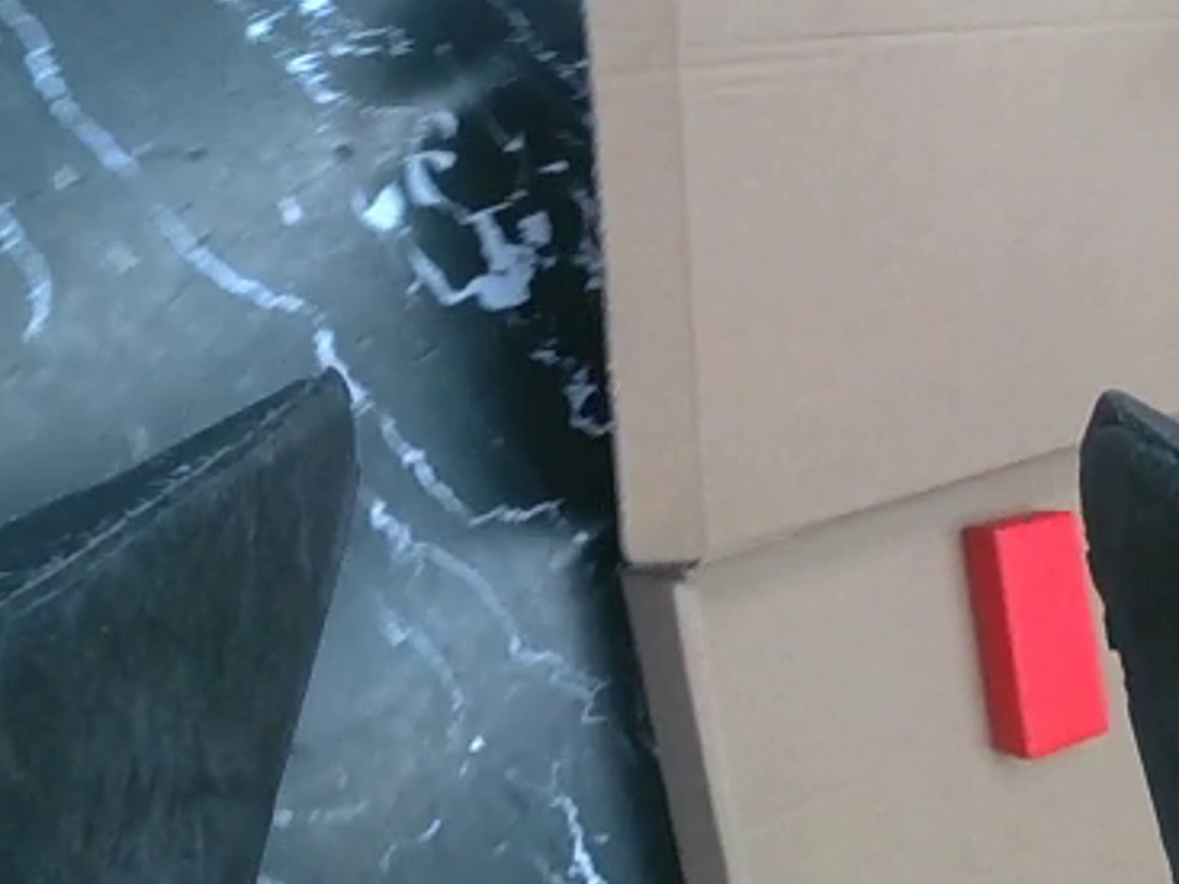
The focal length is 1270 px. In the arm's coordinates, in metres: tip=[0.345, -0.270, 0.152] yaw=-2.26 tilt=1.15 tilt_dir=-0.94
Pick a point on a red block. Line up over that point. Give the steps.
Red block: at (1029, 577)
Where the gripper would land: (408, 469)
Offset right in the image ≈ 0.157 m
Offset up in the image ≈ -0.022 m
Image right, in the arm's axes = (cos(yaw), sin(yaw)) = (cos(-2.26), sin(-2.26)) = (-0.636, -0.772)
Image up, in the arm's axes = (-sin(yaw), cos(yaw)) = (0.772, -0.636)
Move = offset right × image right + offset up × image up = 0.157 × (-0.636, -0.772) + (-0.022) × (0.772, -0.636) = (-0.117, -0.107) m
Target = tip + move = (0.345, -0.270) + (-0.117, -0.107) = (0.228, -0.377) m
Length of the move = √((-0.117)² + (-0.107)²) = 0.159 m
Lined up to begin with (within 0.02 m)? 0.159 ≥ 0.02, so no
